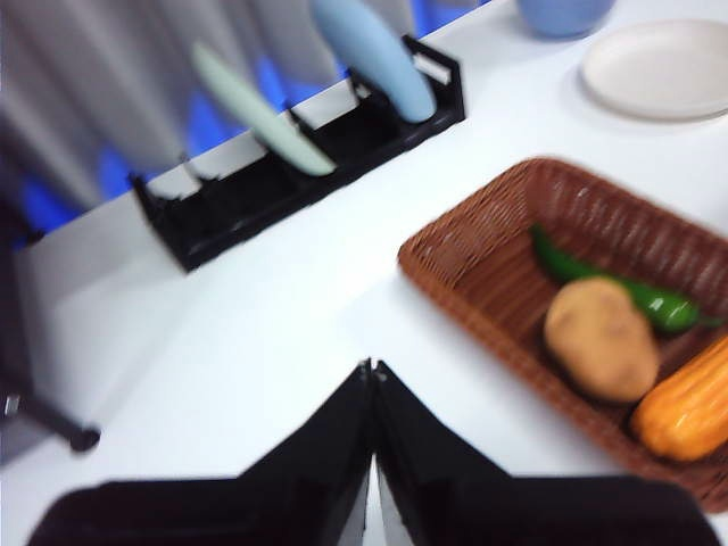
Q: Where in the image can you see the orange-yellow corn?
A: (691,399)
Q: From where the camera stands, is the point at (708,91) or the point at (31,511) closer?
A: That would be the point at (31,511).
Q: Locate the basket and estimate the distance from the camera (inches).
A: (488,246), 19.6 in
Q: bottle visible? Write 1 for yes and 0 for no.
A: 0
